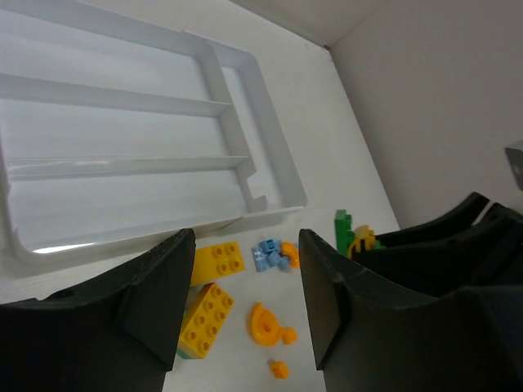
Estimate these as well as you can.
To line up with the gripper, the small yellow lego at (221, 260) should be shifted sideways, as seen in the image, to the right.
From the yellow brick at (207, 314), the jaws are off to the right as seen in the photo.
